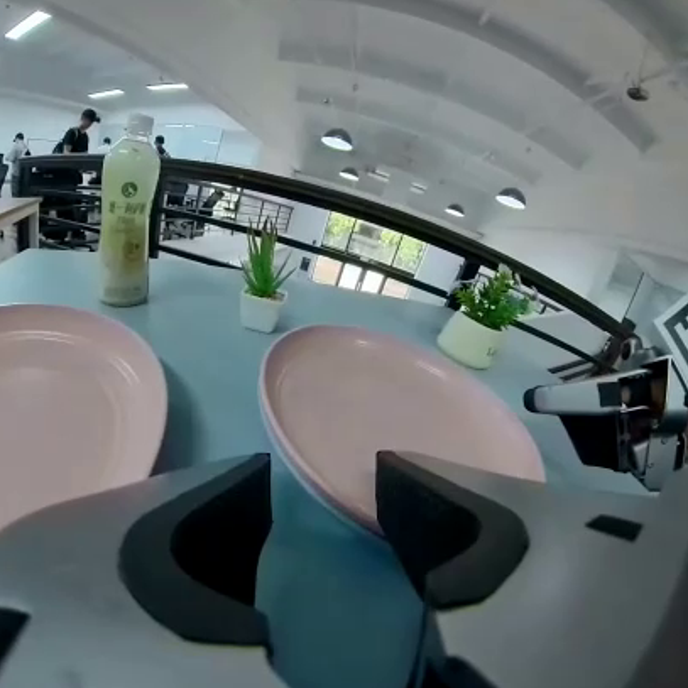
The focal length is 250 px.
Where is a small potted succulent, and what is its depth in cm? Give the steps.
Location: (264, 296)
Opposite edges: (242, 272), (285, 280)
Apparent size = sqrt((285 - 242)^2 + (280 - 272)^2) = 44 px
True size ≈ 5.2 cm
Distance = focal length * true size / apparent size = 250 * 5.2 / 44 = 29.5 cm
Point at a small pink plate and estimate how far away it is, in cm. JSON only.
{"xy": [342, 396], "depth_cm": 22.6}
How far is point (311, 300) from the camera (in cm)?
47.5
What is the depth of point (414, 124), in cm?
393.7
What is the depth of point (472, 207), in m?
5.839
